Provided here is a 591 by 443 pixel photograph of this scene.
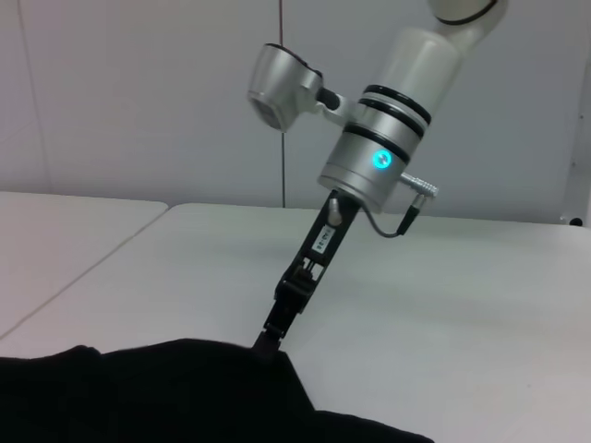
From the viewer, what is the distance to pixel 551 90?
663 millimetres

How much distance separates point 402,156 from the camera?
0.389 metres

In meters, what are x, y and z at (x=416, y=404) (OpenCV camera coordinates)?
(0.087, 0.125, 0.391)

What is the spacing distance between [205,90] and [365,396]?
1.627 ft

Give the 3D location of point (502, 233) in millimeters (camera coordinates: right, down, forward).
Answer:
(258, 12, 683)

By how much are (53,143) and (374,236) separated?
49.0 cm

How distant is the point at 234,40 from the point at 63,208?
12.99 inches

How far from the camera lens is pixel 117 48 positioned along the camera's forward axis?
75.8cm

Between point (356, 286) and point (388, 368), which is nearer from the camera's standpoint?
point (388, 368)

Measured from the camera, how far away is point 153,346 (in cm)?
45.4

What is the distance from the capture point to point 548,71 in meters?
0.657

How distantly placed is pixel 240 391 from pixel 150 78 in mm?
513

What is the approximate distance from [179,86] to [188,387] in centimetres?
48.1

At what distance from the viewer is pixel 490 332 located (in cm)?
47.6

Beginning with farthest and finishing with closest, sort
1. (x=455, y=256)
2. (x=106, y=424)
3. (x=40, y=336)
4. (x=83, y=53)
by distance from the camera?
(x=83, y=53), (x=455, y=256), (x=40, y=336), (x=106, y=424)

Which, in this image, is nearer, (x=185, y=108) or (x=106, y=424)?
(x=106, y=424)

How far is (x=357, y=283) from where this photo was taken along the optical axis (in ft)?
1.847

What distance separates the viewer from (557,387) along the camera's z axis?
1.336 feet

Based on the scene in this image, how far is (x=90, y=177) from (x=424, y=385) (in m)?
0.611

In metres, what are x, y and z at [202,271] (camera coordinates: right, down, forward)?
(-0.091, 0.050, 0.595)

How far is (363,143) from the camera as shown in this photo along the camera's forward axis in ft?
1.270

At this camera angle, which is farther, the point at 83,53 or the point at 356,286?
the point at 83,53

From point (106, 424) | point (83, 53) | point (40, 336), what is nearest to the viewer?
point (106, 424)
